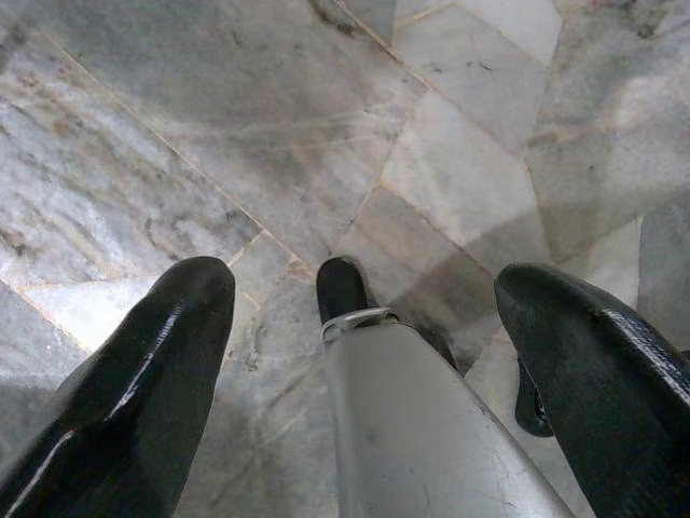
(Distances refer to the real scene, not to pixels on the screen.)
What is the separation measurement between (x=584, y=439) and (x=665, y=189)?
2.413ft

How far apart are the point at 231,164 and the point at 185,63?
0.15 meters

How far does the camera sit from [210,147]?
0.62m

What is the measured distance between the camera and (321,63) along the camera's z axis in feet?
2.05

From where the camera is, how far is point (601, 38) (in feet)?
2.10

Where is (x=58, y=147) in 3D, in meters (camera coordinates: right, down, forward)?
(-0.410, -0.158, 0.611)

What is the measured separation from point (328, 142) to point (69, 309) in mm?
438

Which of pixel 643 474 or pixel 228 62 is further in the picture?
pixel 228 62

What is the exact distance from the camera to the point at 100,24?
0.61m

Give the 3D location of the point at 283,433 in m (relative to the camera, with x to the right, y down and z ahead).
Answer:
(-0.100, 0.253, 0.640)

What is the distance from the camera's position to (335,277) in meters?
0.61

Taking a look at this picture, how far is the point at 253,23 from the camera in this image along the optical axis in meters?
0.62

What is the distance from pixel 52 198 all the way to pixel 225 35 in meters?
0.34

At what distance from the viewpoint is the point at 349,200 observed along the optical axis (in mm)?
634

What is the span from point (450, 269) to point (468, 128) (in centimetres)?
20.6

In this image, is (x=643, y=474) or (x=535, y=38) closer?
(x=643, y=474)

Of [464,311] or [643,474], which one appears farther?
[464,311]

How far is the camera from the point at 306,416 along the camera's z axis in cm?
64.0

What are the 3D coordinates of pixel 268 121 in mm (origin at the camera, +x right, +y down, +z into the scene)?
(-117, -196, 624)

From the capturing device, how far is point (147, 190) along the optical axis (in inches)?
24.35

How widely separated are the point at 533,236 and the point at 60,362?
70.7 cm
